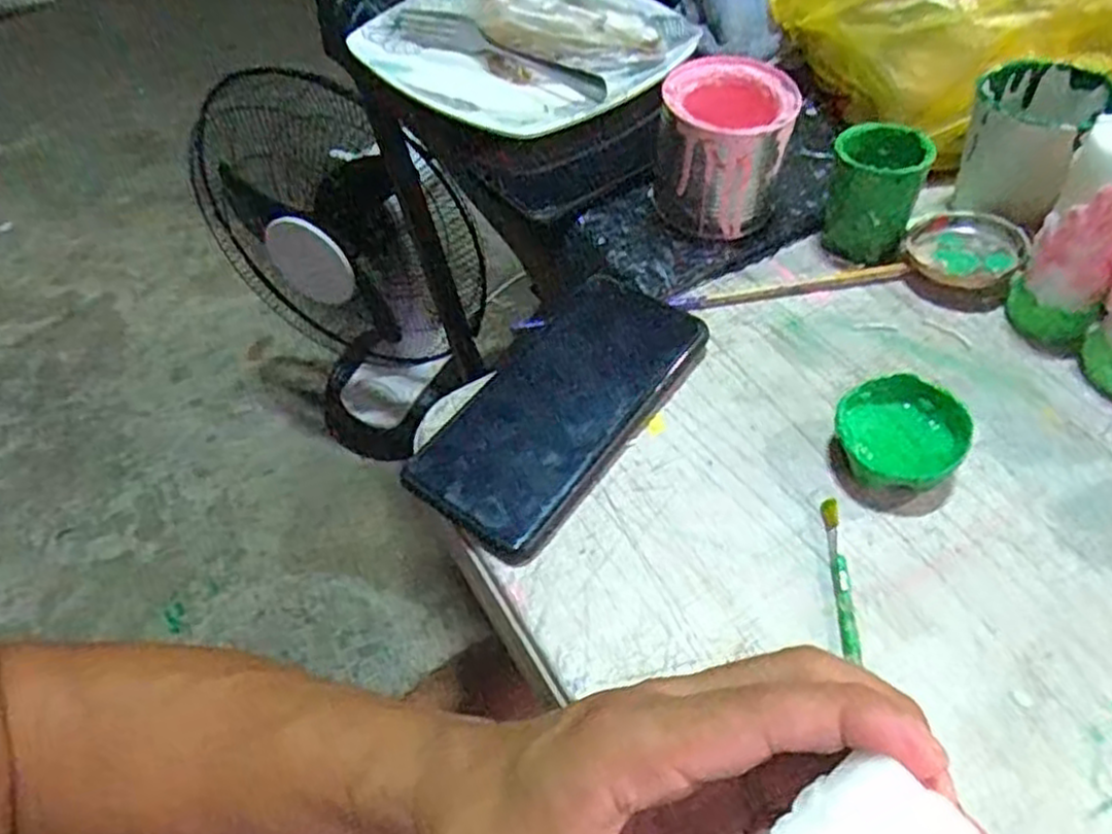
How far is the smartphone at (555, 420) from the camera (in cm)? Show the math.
Opposite edges: (649, 296), (455, 525)
Actual size parallel to the image plane ≈ 14.9 cm
Size in the image = √((649 − 455)² + (525 − 296)²) = 300 px
Focal length ≈ 770 px
Distance = focal length × actual size / size in the image = 770 × 14.9 / 300 = 38.2 cm
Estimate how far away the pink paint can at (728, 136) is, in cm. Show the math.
Opposite edges: (728, 55), (728, 241)
Actual size parallel to the image plane ≈ 10.5 cm
Size in the image = 241 − 55 = 186 px
Distance = focal length × actual size / size in the image = 770 × 10.5 / 186 = 43.5 cm
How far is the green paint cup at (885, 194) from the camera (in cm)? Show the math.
Opposite edges: (902, 125), (846, 260)
Actual size parallel to the image plane ≈ 8.1 cm
Size in the image = √((902 − 846)² + (260 − 125)²) = 146 px
Distance = focal length × actual size / size in the image = 770 × 8.1 / 146 = 42.7 cm
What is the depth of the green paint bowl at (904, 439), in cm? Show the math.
Opposite edges: (834, 432), (973, 432)
Actual size parallel to the image plane ≈ 6.3 cm
Size in the image = 973 − 834 = 139 px
Distance = focal length × actual size / size in the image = 770 × 6.3 / 139 = 34.9 cm
